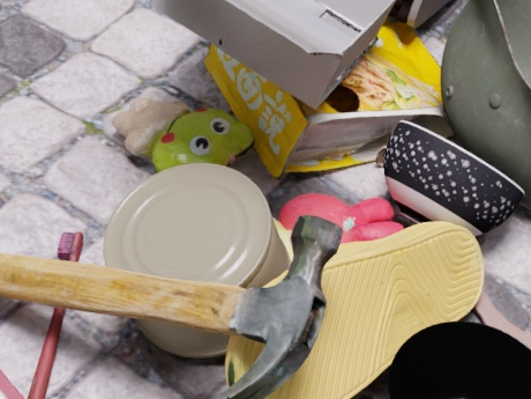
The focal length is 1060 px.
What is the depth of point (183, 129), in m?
0.894
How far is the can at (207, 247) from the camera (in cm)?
78.5
